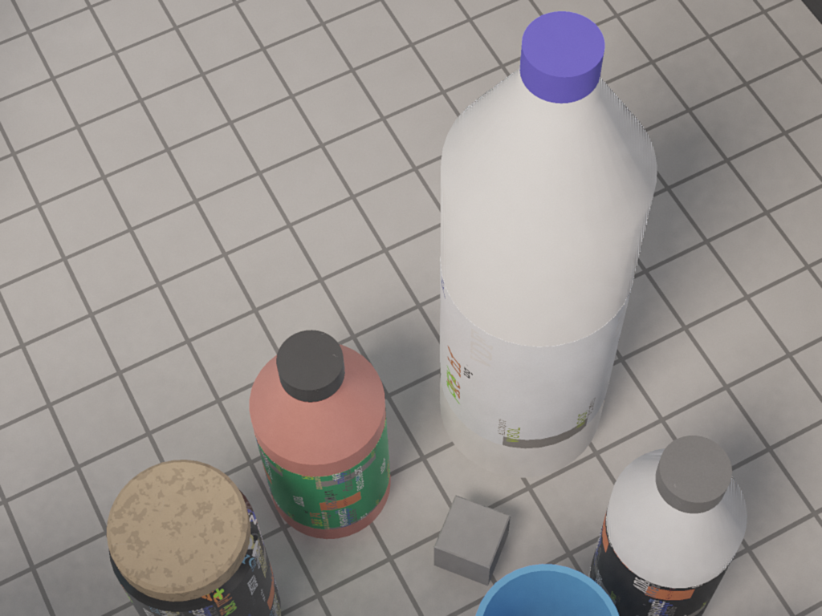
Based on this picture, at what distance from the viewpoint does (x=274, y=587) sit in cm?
72.3

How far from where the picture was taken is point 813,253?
2.794ft

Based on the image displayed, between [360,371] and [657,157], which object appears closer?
[360,371]

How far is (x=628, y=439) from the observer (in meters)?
0.799

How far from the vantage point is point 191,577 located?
2.052 feet

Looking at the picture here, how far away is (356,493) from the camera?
0.730 metres

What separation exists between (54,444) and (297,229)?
18.5cm

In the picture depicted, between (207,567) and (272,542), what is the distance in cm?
14.8

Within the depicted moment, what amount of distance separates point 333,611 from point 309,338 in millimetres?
168

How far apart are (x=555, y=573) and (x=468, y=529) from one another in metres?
0.095

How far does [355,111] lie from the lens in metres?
0.904

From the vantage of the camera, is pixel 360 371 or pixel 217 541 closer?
pixel 217 541

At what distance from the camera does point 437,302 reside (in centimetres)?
84.0

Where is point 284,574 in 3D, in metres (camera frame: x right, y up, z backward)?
(-0.065, -0.138, -0.766)

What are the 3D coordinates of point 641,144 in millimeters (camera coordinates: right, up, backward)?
(92, 65, -591)

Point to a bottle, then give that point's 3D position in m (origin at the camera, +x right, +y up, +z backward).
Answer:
[322,435], at (-0.040, -0.058, -0.677)

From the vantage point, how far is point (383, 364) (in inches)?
32.38

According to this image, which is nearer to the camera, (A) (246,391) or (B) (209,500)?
(B) (209,500)
